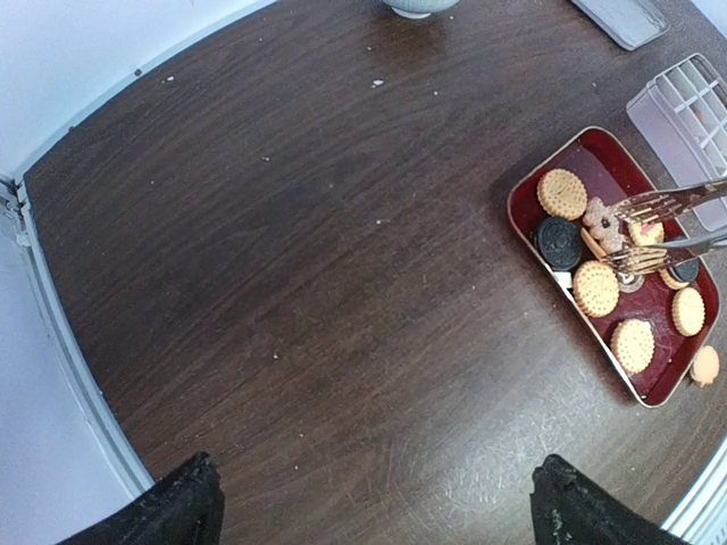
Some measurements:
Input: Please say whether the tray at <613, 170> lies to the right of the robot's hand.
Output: yes
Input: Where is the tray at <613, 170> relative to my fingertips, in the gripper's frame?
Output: right: 236 mm, then up: 58 mm, then forward: 276 mm
